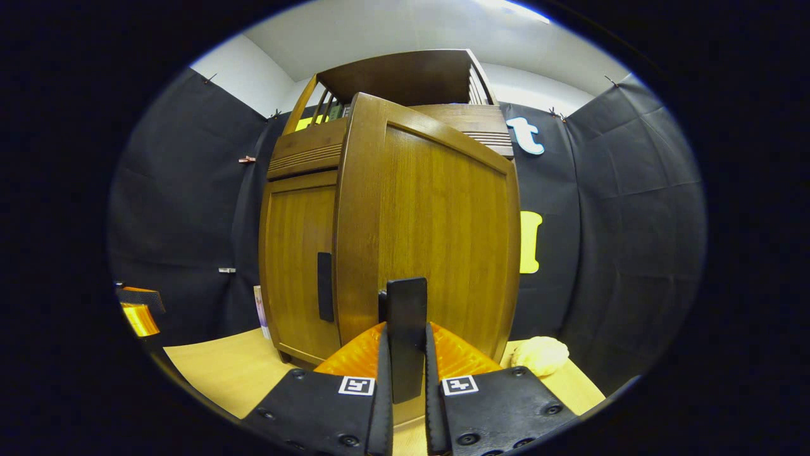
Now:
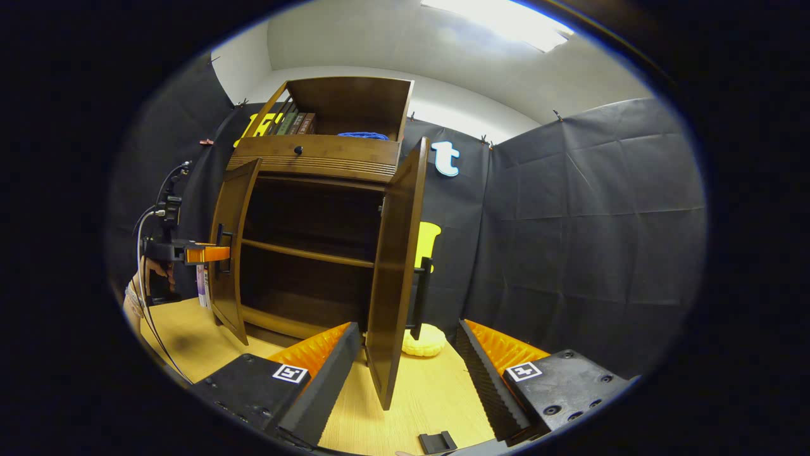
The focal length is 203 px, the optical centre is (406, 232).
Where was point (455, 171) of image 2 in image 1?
[541, 148]
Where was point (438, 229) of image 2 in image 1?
[539, 218]
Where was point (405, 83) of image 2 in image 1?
[459, 52]
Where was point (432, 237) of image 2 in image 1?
[535, 228]
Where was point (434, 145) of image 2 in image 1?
[509, 123]
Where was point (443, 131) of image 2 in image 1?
[511, 107]
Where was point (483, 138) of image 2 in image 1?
[552, 111]
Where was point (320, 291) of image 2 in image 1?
hidden
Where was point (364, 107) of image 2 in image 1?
[421, 87]
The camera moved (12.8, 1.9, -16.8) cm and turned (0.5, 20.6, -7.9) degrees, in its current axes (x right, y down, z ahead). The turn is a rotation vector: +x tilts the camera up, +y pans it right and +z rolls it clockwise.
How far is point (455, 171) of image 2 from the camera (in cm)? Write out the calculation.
In image 1: (541, 148)
Lens distortion: too large to triangulate
Estimated depth: about 119.6 cm
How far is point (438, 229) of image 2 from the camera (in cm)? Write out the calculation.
In image 1: (539, 218)
Lens distortion: too large to triangulate
Estimated depth: about 117.1 cm
